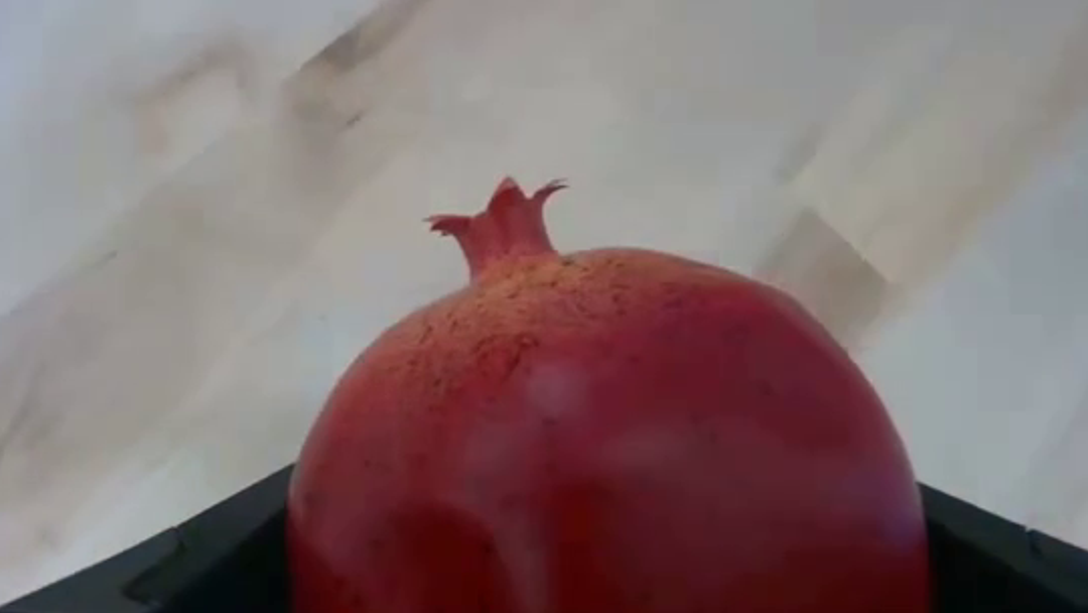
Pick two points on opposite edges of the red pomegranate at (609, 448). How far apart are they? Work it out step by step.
True span ≈ 7.1 cm
Opposite edges: (303, 448), (903, 448)
Span in the image = 903 − 303 = 600 px
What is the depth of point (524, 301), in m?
0.073
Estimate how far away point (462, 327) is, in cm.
7.2
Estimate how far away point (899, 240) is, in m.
0.147
